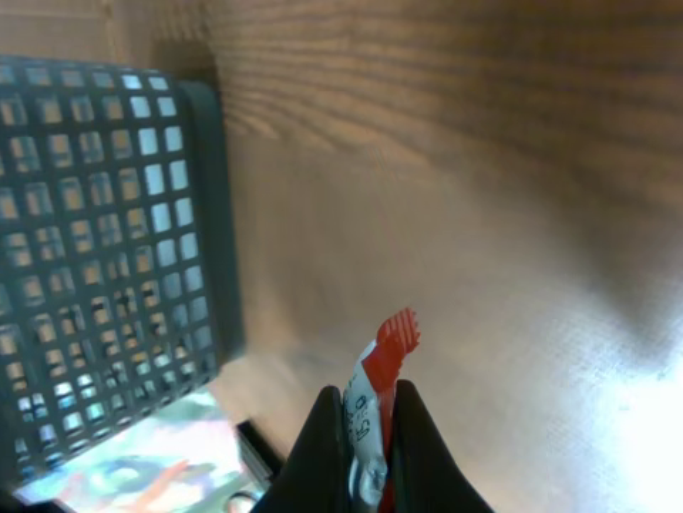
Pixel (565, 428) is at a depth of 0.213 m.
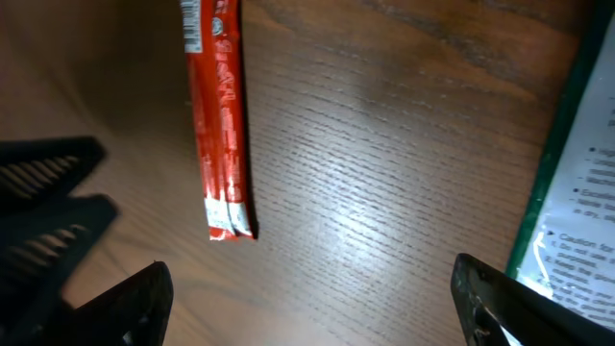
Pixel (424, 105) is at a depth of 0.132 m.
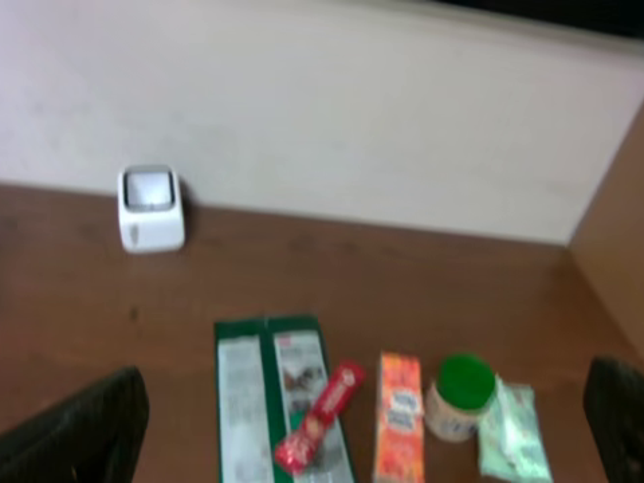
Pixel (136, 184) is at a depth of 0.690 m.
